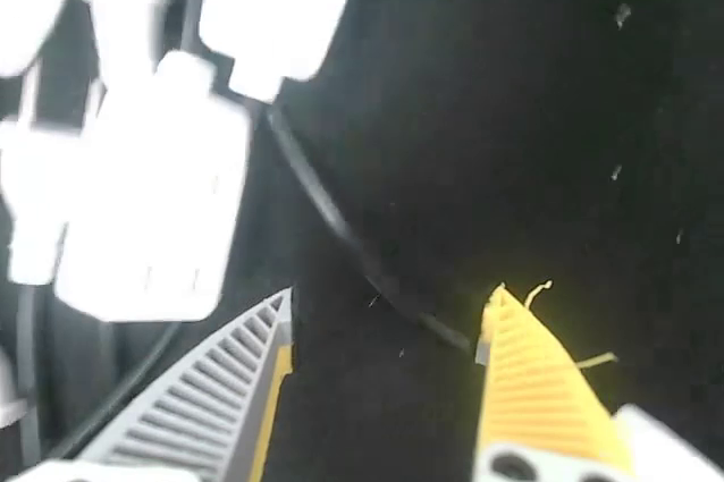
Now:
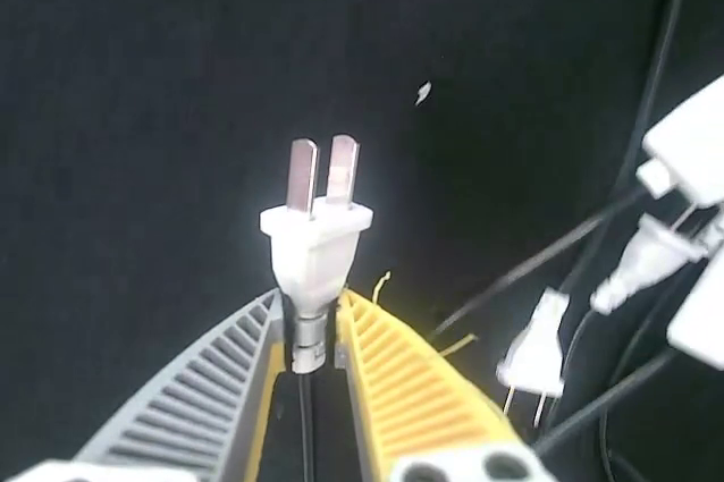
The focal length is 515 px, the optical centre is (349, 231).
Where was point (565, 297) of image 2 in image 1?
out of view
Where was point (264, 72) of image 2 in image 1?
out of view
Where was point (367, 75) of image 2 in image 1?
out of view
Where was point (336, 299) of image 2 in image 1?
moved
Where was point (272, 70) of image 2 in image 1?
out of view
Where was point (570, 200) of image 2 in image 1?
out of view
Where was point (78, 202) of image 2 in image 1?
out of view
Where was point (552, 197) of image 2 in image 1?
out of view
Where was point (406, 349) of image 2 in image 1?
on the gripper
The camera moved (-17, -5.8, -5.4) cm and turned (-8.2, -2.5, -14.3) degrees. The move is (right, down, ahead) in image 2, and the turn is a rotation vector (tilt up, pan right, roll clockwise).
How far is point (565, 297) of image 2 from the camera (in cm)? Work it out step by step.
Same point in image 1: out of view, so can't triangulate
Depth by eye: about 18.8 cm
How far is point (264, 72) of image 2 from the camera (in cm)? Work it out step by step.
Same point in image 1: out of view, so can't triangulate
Depth by eye: about 17.3 cm
